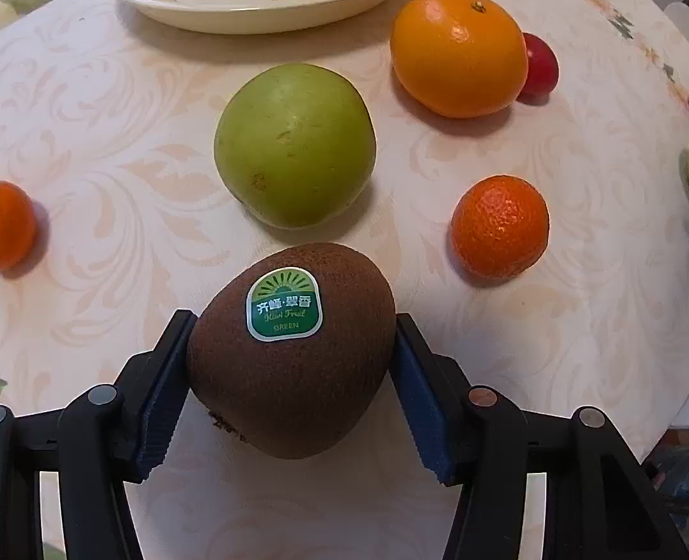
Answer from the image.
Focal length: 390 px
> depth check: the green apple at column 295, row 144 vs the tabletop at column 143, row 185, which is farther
The tabletop.
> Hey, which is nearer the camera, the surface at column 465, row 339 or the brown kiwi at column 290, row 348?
The brown kiwi at column 290, row 348.
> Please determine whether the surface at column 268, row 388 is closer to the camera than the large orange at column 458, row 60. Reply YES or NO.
YES.
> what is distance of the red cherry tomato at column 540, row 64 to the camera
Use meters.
Approx. 0.148 meters.
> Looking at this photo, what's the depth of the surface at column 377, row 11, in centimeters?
Approx. 17.2 centimeters.
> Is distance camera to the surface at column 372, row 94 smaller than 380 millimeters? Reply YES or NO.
YES.
